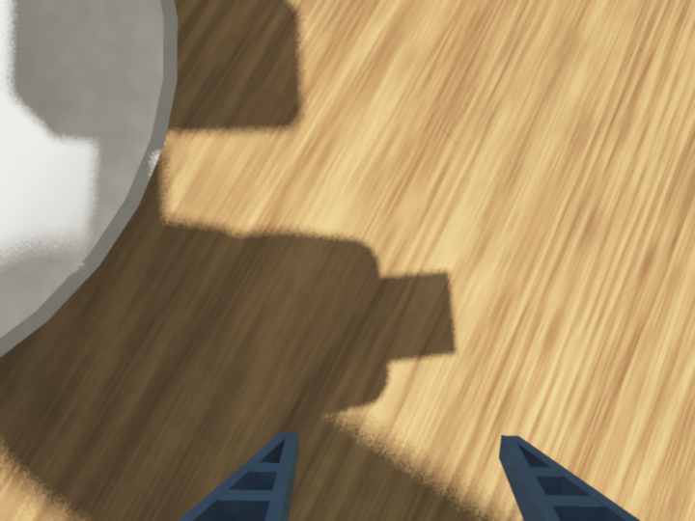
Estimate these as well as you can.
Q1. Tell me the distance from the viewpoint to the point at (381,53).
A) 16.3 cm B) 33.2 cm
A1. A

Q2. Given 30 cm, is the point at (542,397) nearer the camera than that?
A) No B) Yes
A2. B

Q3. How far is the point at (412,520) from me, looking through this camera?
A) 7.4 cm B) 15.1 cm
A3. B

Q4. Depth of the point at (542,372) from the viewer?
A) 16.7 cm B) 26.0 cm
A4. A

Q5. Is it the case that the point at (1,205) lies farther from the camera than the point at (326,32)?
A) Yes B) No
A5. B

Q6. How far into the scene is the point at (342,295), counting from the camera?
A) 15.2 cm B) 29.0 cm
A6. A

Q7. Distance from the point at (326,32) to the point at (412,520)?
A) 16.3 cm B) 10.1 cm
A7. A

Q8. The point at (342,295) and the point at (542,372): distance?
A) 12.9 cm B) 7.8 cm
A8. B

